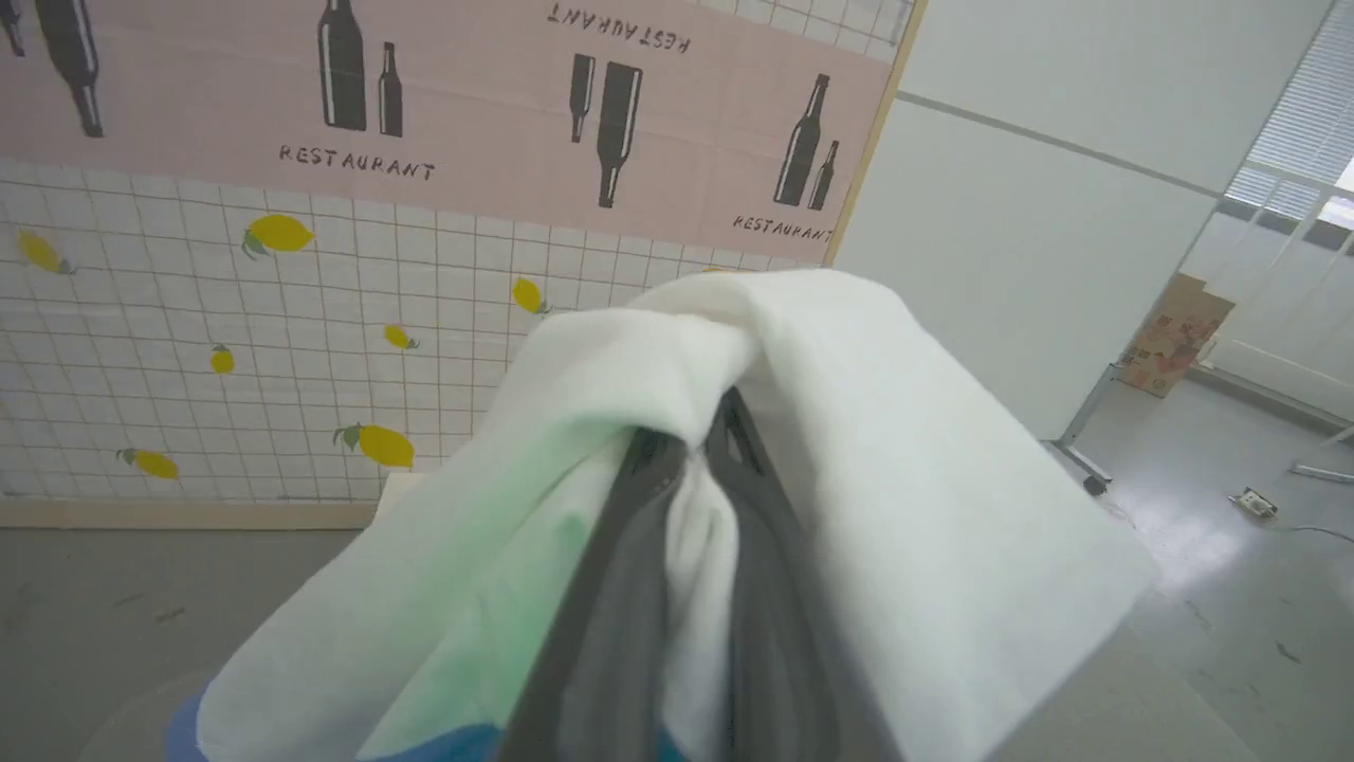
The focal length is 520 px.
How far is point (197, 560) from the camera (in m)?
0.822
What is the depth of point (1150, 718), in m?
0.530
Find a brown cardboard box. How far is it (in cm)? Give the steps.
Pixel: (1191, 310)
Edges: (1135, 386), (1204, 290)
Span in pixels = √((1204 - 1135)² + (386 - 290)²) = 118 px
Real span ≈ 49.8 cm
Depth = focal length × real span / span in pixels = 520 × 49.8 / 118 = 219.5 cm
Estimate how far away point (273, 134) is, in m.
0.578
